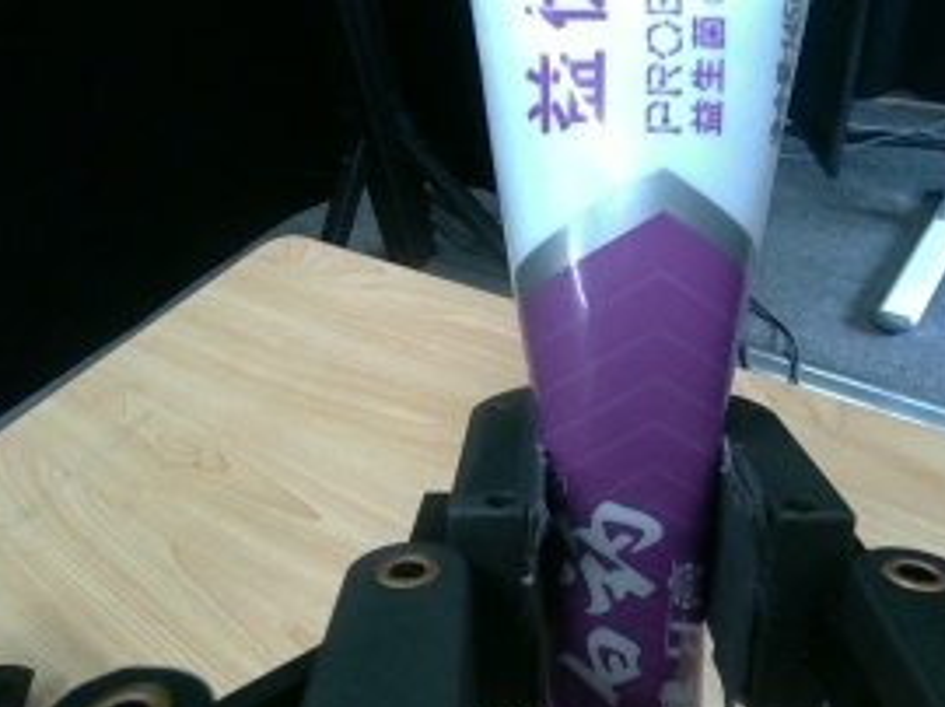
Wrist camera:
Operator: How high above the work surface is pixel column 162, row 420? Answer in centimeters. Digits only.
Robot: 0.0
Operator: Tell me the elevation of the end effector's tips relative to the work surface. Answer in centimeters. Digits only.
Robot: 21.5
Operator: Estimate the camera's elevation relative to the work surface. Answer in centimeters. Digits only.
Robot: 30.1
